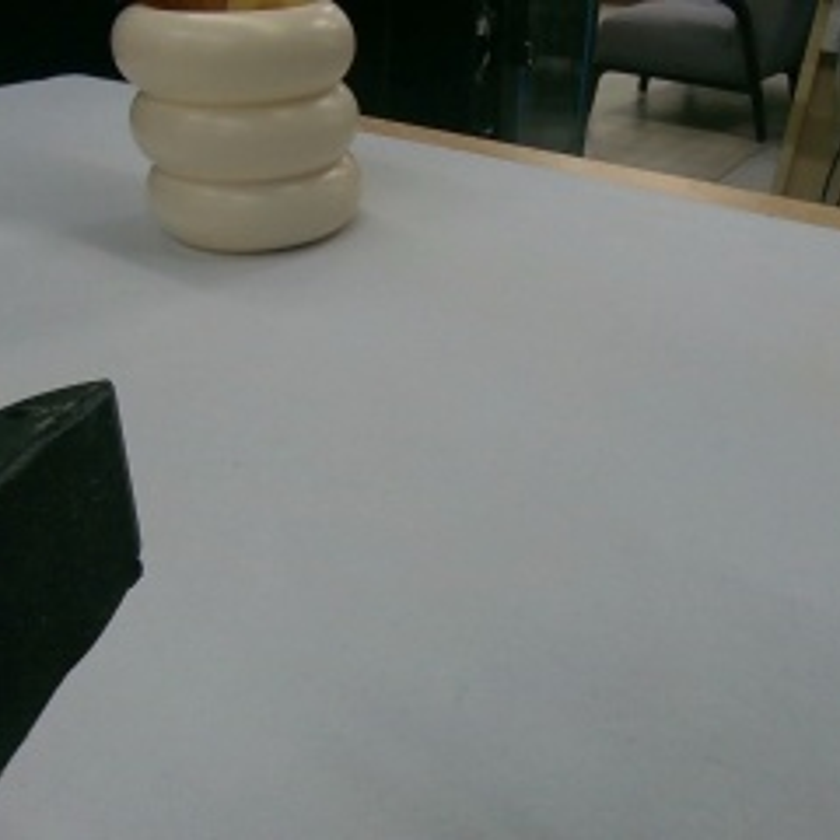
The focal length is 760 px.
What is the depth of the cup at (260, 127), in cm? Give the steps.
Real size ≈ 9.7 cm
Endpoints: (131, 127), (355, 127)
Apparent size = 355 - 131 = 224 px
Distance from the camera = focal length * real size / apparent size = 760 * 9.7 / 224 = 32.9 cm
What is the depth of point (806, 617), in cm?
18.1
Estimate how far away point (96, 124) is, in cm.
53.4
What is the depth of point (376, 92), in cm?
145.2
